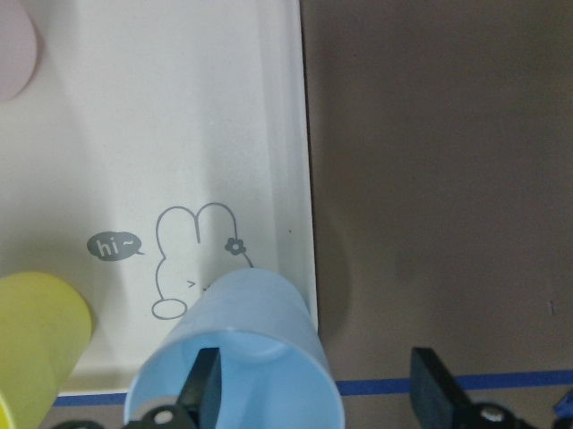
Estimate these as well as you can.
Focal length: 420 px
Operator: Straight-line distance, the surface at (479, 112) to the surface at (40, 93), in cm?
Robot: About 21.2 centimetres.
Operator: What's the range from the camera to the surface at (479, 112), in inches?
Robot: About 7.9 inches.
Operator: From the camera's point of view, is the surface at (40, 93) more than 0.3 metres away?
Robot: Nope.
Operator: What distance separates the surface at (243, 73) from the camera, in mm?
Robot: About 196 millimetres.
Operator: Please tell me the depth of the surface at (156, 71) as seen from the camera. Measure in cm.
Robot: About 19.6 centimetres.
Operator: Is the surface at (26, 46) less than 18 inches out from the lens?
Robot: Yep.
